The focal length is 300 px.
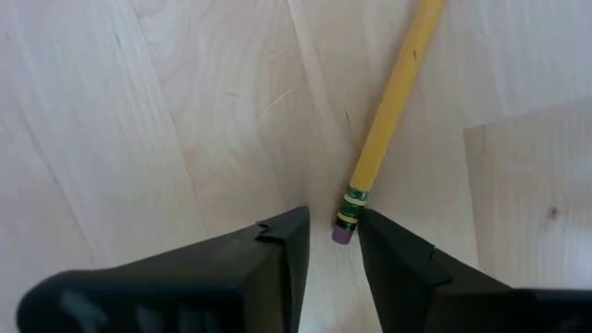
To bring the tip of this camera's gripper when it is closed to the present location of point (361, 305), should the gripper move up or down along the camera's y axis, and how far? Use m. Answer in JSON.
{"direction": "down", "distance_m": 0.029}

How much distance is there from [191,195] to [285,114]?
38mm

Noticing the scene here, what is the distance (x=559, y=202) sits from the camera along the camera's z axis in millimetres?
95

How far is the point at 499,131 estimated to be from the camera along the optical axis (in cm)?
8.8

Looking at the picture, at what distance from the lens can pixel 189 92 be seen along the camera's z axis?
0.082 meters

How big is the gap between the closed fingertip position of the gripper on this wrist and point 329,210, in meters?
0.017

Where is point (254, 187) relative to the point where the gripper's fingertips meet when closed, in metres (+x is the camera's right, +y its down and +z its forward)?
(-0.023, -0.014, -0.019)

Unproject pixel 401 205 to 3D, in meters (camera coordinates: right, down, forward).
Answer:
(0.032, 0.011, 0.093)

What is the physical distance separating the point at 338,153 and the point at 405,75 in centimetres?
2.8

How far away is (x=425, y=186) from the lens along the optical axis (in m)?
0.092

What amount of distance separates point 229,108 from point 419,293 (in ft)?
0.214

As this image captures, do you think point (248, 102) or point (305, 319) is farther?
point (305, 319)

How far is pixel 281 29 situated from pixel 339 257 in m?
0.071

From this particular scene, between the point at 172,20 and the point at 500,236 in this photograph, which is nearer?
the point at 172,20

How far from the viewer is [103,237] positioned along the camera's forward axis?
9.5 cm

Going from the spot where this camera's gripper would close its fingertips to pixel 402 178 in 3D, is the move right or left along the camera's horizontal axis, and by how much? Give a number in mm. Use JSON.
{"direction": "right", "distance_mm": 21}

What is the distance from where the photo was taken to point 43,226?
9.3 cm

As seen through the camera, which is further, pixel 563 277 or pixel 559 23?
pixel 563 277

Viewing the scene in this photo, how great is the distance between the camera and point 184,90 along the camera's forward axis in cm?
8.2

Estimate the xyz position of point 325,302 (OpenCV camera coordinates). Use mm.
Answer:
(9, 46, 104)

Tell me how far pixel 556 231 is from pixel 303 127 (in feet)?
0.298

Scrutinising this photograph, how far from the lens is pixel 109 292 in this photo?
35mm

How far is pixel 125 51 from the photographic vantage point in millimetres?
79

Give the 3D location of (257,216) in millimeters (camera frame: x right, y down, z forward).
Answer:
(-13, 15, 94)
